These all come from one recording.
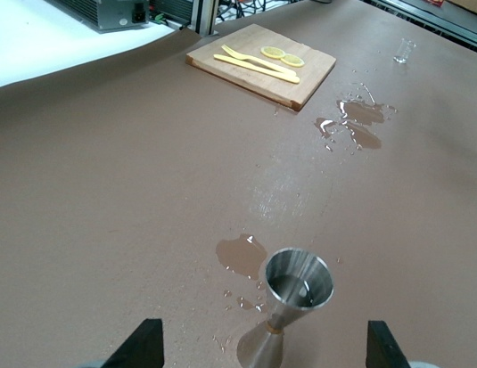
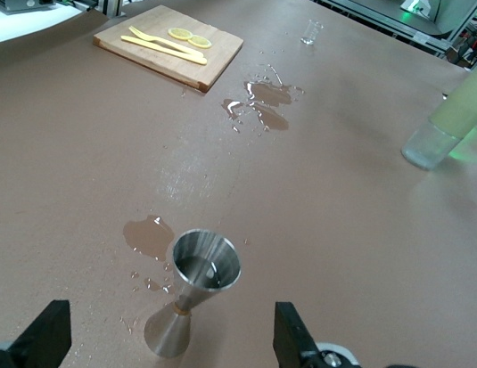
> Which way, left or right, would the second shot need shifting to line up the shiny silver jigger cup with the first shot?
right
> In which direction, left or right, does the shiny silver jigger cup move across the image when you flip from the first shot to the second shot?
left
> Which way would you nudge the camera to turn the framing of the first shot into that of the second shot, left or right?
right
